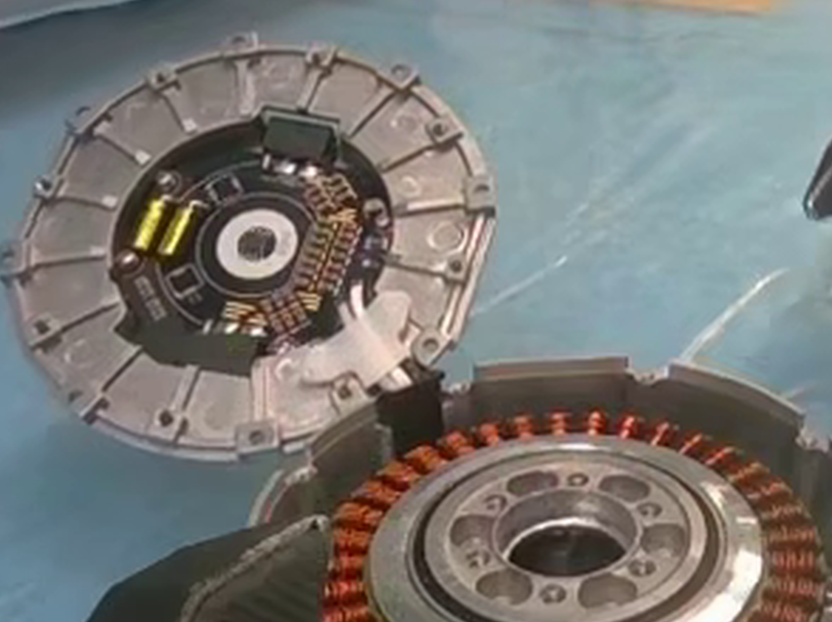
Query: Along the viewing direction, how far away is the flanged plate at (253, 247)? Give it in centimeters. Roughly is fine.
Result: 21
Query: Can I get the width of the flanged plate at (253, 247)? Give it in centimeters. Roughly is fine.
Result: 9
